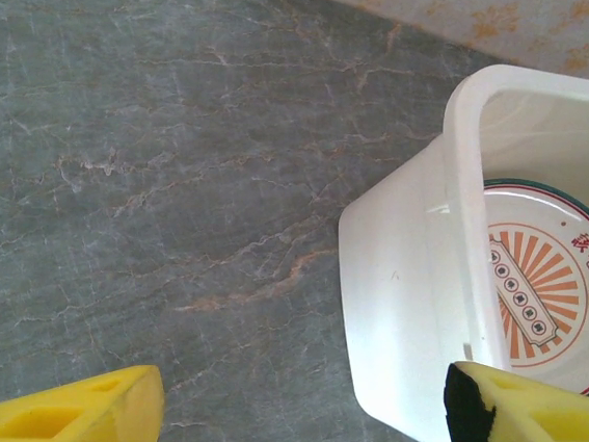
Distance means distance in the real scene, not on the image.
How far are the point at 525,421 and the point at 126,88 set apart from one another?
0.335 meters

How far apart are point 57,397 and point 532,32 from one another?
1.792ft

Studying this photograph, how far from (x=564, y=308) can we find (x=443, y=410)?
17.2cm

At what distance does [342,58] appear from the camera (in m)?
0.402

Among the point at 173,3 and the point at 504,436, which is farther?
the point at 173,3

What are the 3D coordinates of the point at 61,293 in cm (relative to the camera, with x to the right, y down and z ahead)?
(-15.6, 4.9, 27.2)

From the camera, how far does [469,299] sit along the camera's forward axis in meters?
0.176

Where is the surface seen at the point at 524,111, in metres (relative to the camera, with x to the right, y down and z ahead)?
(0.128, -0.061, 0.227)

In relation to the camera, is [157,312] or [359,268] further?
[359,268]

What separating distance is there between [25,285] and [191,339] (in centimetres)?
11.5

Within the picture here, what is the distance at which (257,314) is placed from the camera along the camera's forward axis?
0.314 m

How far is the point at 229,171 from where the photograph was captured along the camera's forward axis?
0.334m

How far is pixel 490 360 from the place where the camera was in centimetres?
16.7

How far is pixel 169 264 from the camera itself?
0.986 ft

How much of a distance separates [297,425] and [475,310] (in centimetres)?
19.3

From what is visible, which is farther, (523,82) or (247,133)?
(247,133)

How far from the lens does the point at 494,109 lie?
0.220m

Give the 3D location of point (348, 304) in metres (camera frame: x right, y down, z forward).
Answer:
(0.044, 0.067, 0.329)

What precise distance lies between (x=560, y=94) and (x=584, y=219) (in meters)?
0.156

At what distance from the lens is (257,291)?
0.319 m

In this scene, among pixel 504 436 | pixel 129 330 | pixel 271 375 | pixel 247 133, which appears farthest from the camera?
pixel 247 133

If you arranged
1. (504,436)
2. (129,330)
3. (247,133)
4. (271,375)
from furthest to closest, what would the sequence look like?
1. (247,133)
2. (271,375)
3. (129,330)
4. (504,436)

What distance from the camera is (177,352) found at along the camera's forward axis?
0.288 meters
